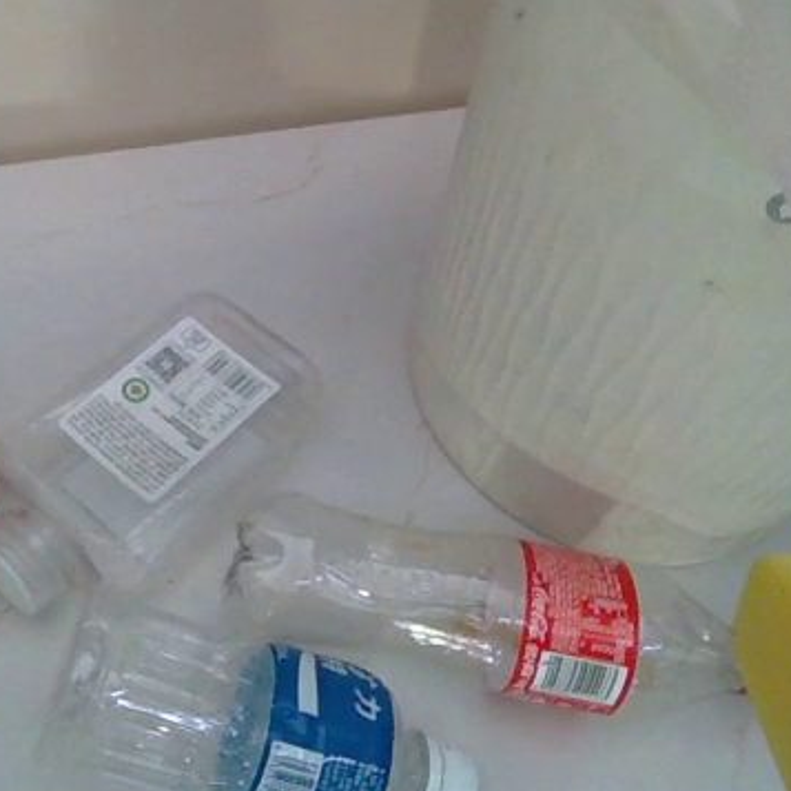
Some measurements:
Sorting the image centre and the blue-labelled bottle at pixel 244,712 by x descending, which comes first, the centre or the object?
The centre

Starting from the centre of the picture, which direction leads away from the flat white-labelled bottle at pixel 145,424, left or right?
Right

Which side of the red-labelled bottle at pixel 466,601, right or left in the image, would need padding to protect it from a sideways knock against the flat white-labelled bottle at pixel 145,424?
Left

If the red-labelled bottle at pixel 466,601 were slid left in the camera's view with the gripper held still, would the two get closer?
Yes

If you scatter-plot the objects' pixel coordinates on matplotlib's default y-up axes without inverting them, which of the flat white-labelled bottle at pixel 145,424 or the blue-labelled bottle at pixel 244,712 is plotted higher?
The blue-labelled bottle

If the camera pans steadily, which direction, right or left, makes the blue-labelled bottle at pixel 244,712 drop out of view soonest?
Right

